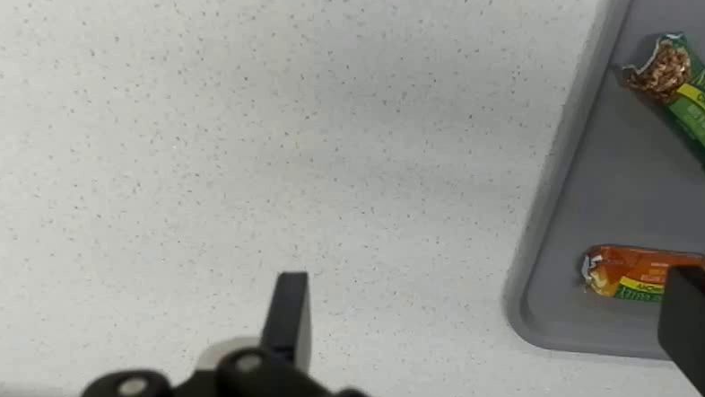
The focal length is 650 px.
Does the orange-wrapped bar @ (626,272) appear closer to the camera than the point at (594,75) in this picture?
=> nope
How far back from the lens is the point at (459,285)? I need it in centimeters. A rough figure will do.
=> Estimated at 56 centimeters.
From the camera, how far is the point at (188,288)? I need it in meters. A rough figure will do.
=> Somewhere near 0.55 meters.
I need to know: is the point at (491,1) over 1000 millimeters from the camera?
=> nope
